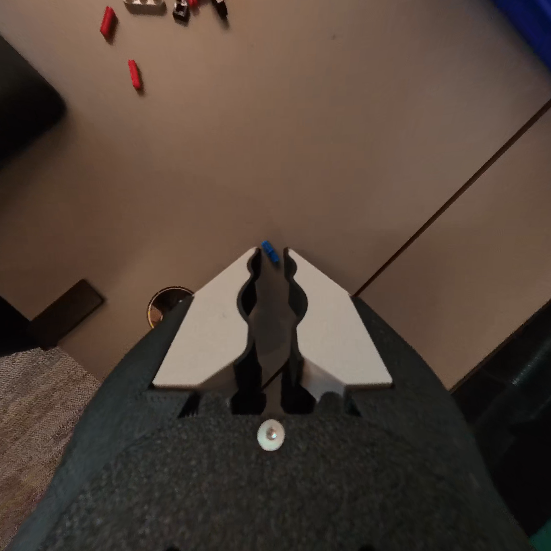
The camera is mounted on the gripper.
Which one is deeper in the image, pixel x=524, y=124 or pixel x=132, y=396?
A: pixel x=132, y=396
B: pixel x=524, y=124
B

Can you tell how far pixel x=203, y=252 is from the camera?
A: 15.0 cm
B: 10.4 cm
A

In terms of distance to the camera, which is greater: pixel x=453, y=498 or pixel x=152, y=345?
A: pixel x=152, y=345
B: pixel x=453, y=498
A

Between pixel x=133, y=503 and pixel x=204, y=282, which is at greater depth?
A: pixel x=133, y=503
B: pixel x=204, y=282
B

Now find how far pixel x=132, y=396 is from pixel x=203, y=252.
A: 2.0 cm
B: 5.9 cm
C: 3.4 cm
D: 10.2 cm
D

